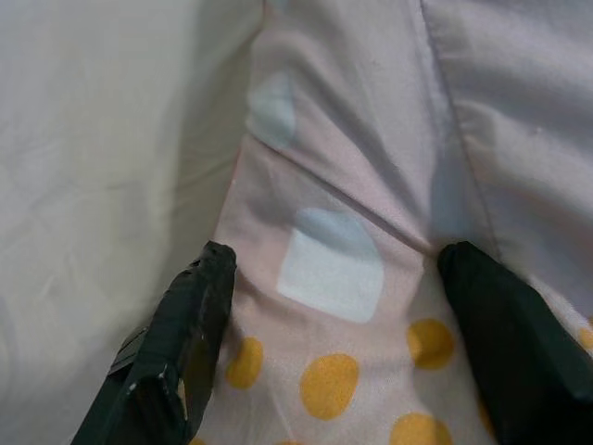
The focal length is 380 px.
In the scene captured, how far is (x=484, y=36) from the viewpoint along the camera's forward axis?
0.09 meters

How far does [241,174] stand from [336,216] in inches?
1.25

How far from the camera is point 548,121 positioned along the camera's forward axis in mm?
85

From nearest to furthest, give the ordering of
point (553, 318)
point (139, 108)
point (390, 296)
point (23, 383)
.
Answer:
point (553, 318)
point (390, 296)
point (23, 383)
point (139, 108)

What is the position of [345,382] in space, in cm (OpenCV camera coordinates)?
(1.0, 3.7, 8.5)

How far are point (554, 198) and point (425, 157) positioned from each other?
0.03m

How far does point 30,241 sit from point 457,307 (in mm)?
216

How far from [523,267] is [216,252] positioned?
0.252 feet

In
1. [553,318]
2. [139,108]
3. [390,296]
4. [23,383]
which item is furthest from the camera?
[139,108]

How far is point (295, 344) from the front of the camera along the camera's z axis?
0.09 meters

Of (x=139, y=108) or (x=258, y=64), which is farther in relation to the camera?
(x=139, y=108)

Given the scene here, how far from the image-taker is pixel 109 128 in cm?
22.9

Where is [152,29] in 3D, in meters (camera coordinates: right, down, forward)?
(-0.098, -0.126, 0.247)

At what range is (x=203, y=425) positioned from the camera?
0.286ft

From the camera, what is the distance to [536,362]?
0.07 m

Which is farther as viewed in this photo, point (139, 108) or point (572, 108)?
point (139, 108)

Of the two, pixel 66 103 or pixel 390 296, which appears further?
pixel 66 103

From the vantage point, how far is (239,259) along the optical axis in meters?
0.10

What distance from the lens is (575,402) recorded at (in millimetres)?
61

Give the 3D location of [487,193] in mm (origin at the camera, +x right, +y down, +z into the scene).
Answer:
(46, -7, 93)

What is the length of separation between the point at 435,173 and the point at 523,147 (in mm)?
20

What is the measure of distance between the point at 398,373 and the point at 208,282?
0.05 m

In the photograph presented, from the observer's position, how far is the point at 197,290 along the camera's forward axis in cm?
8.3
